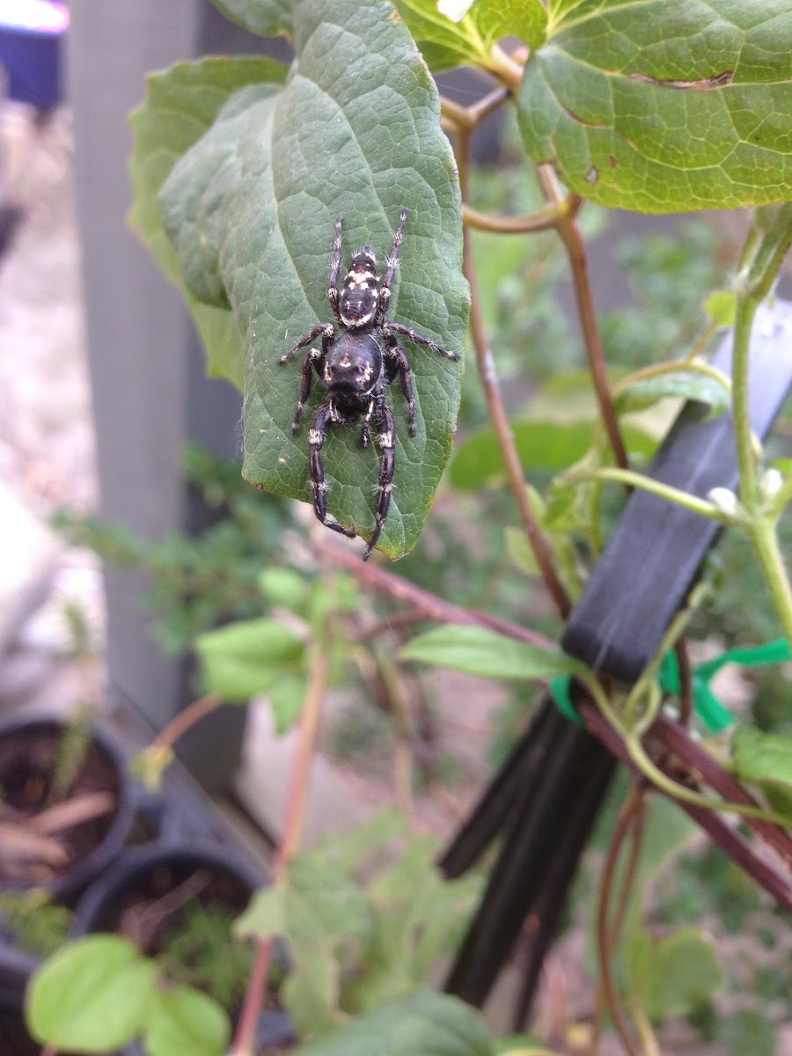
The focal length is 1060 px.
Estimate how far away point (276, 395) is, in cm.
5.4
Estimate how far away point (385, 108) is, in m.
0.05
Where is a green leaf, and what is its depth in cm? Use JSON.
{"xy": [157, 157], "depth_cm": 7.4}
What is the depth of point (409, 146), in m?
0.05
